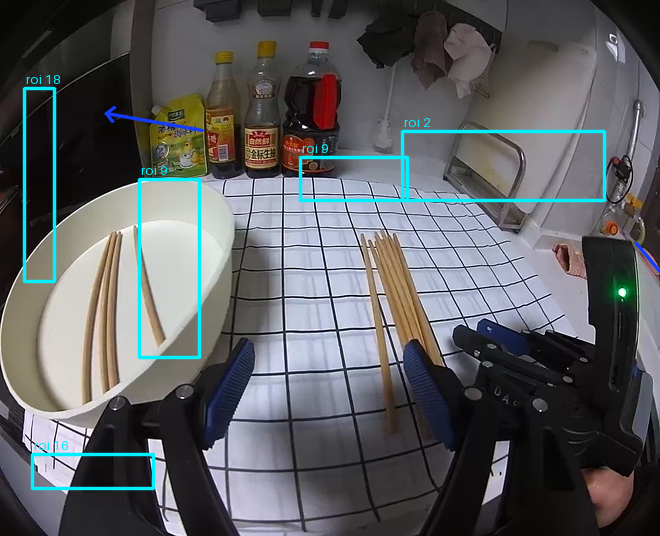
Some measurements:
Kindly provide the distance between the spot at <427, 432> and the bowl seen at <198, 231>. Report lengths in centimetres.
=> 30.9 cm.
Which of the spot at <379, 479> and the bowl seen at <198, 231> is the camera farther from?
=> The bowl seen at <198, 231>.
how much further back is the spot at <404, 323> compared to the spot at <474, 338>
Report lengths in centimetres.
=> 6.9 cm.
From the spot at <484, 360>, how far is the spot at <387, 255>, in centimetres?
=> 18.6 cm.
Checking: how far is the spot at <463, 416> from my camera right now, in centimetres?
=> 6.4 cm.
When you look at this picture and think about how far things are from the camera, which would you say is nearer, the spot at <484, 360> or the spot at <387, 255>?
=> The spot at <484, 360>.
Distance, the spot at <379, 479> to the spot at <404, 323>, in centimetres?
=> 14.4 cm.
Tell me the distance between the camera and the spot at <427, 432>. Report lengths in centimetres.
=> 16.0 cm.
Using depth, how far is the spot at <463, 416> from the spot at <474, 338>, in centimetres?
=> 11.9 cm.
